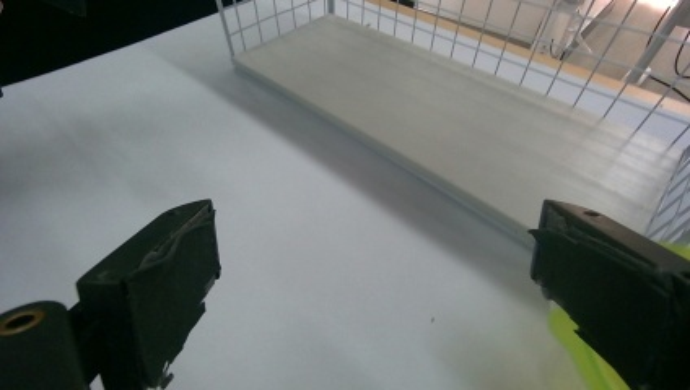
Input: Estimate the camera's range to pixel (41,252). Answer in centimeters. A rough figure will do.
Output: about 25 centimeters
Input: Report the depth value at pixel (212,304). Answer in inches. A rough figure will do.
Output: about 9 inches
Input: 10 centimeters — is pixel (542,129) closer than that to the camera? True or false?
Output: false
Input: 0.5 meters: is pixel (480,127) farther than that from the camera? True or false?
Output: false
